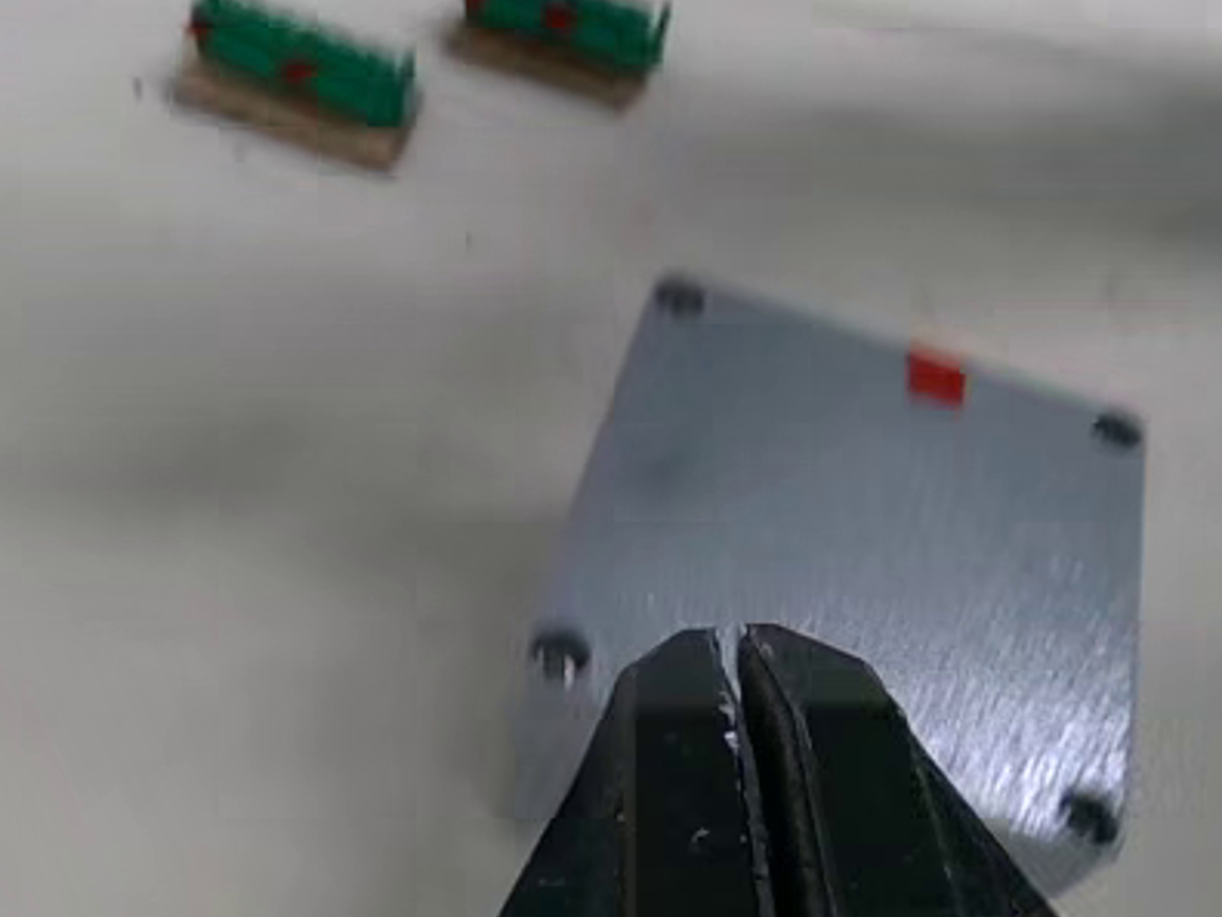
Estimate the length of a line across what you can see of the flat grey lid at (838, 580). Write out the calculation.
Actual size ≈ 7.7 cm
Opposite edges: (561, 543), (1138, 622)
Size in the image = √((1138 − 561)² + (622 − 543)²) = 582 px
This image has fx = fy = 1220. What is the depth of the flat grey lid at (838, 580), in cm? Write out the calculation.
Depth = focal length × actual size ÷ size in the image = 1220 × 7.7 ÷ 582 = 16.1 cm
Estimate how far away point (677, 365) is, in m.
0.170
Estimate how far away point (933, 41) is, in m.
0.311
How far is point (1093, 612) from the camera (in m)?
0.160
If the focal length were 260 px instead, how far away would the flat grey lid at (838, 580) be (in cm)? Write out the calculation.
Depth = focal length × actual size ÷ size in the image = 260 × 7.7 ÷ 582 = 3.4 cm
